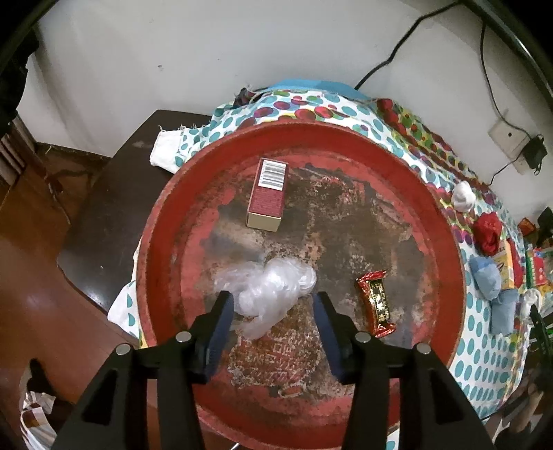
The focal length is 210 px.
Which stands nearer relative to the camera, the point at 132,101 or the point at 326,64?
the point at 326,64

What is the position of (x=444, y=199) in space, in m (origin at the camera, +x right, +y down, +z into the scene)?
(0.279, -0.064, 0.258)

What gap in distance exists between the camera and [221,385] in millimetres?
140

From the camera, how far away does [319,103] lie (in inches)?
10.03

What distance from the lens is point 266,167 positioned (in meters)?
0.189

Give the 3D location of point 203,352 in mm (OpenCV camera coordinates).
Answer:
(-26, 43, 69)

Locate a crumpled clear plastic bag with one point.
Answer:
(277, 284)

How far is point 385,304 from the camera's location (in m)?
0.163

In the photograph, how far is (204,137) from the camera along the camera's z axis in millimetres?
386

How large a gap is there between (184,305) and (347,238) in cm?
16.7

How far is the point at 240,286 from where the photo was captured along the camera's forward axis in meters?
0.139

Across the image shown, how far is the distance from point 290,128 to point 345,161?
84 mm

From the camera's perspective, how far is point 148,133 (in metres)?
0.422

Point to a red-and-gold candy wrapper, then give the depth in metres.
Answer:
(375,303), 0.165 metres

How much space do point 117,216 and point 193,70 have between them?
1.179 feet

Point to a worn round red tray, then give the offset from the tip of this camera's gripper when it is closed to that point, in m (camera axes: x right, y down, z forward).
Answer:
[156, 222], offset (-0.091, -0.048, 0.017)

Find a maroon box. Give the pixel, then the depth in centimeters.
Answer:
(268,194), 17.9 centimeters

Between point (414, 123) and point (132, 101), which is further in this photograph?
point (132, 101)

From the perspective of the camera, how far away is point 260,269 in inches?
5.80

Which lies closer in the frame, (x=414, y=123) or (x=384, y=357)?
(x=384, y=357)

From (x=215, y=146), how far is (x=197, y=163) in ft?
0.081
